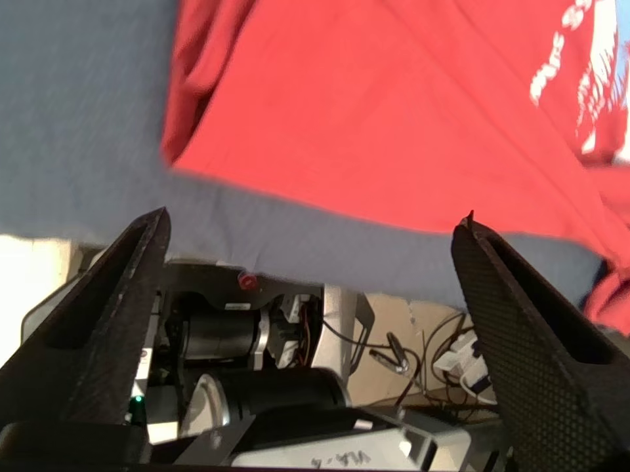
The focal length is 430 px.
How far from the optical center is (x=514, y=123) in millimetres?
284

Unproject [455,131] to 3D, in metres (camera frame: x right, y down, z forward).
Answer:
(0.084, -0.063, 0.265)

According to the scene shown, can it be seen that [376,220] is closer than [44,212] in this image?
No

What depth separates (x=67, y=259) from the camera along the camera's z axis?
2.433ft

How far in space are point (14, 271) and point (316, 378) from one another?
1.859 feet

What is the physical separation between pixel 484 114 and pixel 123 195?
0.217m

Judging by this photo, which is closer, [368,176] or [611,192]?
[368,176]

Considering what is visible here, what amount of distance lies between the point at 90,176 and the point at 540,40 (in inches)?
10.63

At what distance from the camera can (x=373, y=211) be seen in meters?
0.263

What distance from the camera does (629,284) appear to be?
43.4 centimetres

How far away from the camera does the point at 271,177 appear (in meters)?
0.218

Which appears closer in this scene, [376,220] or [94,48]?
[94,48]

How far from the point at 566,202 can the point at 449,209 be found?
0.105m

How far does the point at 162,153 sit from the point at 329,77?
89 millimetres

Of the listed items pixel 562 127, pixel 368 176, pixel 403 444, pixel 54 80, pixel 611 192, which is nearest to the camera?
pixel 54 80

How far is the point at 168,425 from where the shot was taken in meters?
0.753

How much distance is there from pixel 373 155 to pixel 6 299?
0.768 m

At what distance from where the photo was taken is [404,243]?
0.299m

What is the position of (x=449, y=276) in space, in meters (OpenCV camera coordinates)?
(0.104, 0.032, 0.343)

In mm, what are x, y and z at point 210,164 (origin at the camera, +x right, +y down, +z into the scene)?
(-49, -33, 197)

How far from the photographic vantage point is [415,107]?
244mm

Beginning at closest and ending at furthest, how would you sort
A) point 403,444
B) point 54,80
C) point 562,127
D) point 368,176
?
1. point 54,80
2. point 368,176
3. point 562,127
4. point 403,444

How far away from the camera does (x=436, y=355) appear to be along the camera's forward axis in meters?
1.328
